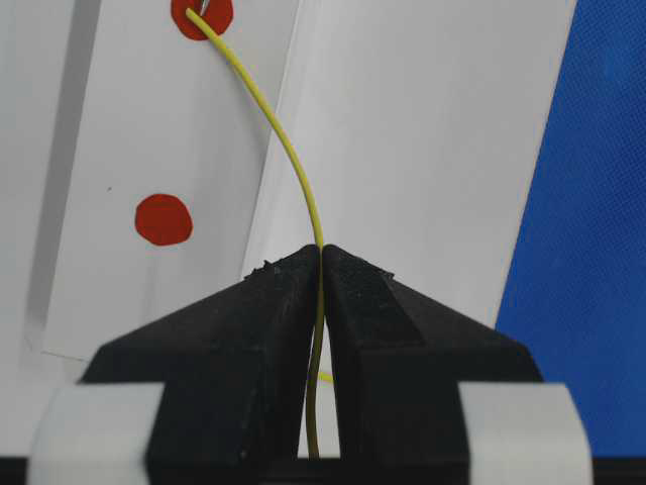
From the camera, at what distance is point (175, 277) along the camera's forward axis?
0.19 metres

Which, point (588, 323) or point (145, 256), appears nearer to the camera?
point (145, 256)

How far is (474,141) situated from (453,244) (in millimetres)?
34

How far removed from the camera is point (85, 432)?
6.4cm

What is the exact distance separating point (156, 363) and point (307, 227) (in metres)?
0.14

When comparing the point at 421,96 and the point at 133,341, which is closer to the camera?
the point at 133,341

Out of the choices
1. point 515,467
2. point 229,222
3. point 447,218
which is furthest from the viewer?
point 447,218

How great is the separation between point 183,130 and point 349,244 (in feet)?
0.21

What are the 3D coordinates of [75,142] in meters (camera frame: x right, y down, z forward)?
(-0.073, -0.029, 0.198)

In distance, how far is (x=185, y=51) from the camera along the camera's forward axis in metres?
0.18

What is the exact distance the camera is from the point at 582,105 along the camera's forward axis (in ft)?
0.70

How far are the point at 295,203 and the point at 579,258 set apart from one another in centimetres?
10.1

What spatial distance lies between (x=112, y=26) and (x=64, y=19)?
26mm

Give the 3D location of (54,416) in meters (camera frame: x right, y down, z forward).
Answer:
(-0.027, 0.018, 0.066)

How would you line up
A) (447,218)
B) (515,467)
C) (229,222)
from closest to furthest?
(515,467) → (229,222) → (447,218)

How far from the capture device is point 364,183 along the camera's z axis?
208 mm

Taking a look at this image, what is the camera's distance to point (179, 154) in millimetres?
184

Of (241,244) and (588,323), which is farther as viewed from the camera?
(588,323)

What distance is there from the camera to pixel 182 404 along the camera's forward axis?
0.07 m

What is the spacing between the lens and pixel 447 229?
0.21 metres

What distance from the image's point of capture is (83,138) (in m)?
0.18

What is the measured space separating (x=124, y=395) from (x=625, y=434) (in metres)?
0.22

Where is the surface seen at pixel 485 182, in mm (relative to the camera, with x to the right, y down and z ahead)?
(57, -18, 210)
